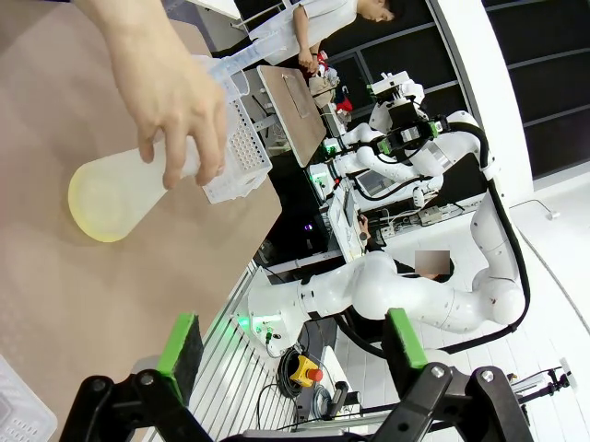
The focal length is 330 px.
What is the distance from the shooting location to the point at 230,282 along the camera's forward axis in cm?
60.7

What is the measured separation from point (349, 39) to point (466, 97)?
171.5cm

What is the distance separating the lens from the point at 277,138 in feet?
10.223

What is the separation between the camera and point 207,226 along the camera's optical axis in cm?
59.5

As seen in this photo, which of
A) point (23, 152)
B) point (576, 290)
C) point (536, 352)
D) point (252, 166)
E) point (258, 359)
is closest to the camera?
point (23, 152)

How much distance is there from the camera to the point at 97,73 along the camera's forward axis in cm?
41.4

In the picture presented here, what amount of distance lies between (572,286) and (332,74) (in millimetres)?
3561

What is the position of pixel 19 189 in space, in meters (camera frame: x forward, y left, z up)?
(0.269, 0.291, 0.040)

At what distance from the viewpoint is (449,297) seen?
719mm

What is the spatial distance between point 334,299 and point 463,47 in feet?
13.176

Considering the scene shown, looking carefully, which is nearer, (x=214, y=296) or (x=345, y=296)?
(x=214, y=296)

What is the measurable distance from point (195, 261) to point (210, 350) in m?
0.266

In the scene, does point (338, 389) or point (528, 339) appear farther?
point (528, 339)

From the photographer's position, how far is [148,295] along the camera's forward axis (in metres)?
0.415

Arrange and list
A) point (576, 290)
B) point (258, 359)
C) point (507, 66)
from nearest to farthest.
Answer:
point (258, 359), point (576, 290), point (507, 66)

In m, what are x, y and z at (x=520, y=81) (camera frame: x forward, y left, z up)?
(3.281, -2.896, 1.856)

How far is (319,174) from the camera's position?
1.859 metres

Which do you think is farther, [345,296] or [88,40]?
[345,296]

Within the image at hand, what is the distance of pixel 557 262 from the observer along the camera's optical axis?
258.0 centimetres

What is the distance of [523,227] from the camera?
11.140 feet

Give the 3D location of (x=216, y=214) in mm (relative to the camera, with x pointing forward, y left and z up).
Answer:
(633, 149, 25)

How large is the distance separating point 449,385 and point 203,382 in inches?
25.53

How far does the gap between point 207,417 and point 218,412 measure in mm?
40
